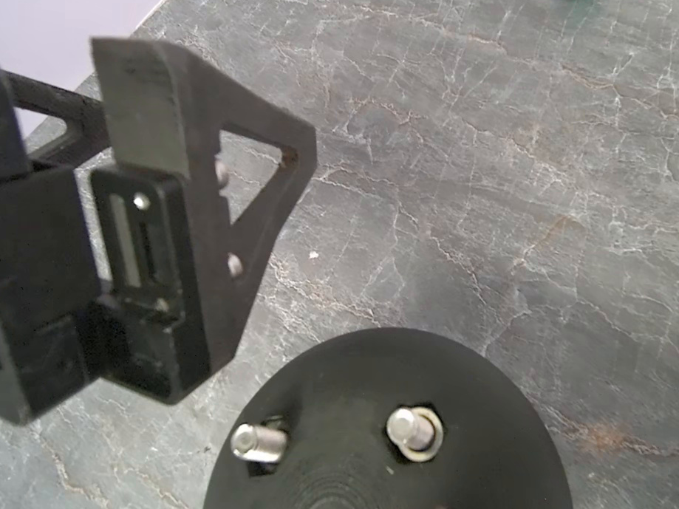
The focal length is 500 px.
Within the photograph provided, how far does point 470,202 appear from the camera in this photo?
0.260m

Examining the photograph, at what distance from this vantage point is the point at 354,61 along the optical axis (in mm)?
323

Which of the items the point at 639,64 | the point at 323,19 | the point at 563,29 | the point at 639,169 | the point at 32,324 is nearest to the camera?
the point at 32,324

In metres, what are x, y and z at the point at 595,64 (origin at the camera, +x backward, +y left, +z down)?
(-0.266, -0.145, -0.099)

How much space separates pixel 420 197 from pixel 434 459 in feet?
0.568

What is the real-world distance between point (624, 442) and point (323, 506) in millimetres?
147

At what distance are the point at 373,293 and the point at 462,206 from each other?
0.064 m

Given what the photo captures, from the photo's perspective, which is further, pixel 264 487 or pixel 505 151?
pixel 505 151

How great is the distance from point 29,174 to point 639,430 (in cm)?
22.4

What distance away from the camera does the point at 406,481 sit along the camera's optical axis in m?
0.115

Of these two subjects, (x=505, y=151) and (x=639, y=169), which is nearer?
(x=639, y=169)

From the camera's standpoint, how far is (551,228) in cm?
24.0

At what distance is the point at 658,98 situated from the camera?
0.809ft

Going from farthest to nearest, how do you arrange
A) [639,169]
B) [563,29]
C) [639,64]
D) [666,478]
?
[563,29] → [639,64] → [639,169] → [666,478]

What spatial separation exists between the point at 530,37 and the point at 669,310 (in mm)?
167

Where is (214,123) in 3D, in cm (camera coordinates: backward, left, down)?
(-12.2, 2.8, -2.8)

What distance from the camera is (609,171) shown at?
0.790 feet

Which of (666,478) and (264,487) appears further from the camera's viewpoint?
(666,478)

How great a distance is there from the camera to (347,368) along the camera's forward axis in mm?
135

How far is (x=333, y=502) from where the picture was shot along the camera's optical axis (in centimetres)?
11.8

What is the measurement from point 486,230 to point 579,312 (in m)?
0.060

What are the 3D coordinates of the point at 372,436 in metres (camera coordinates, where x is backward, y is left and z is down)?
(-0.122, -0.009, 0.042)

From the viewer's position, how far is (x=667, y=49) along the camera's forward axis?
0.255 meters
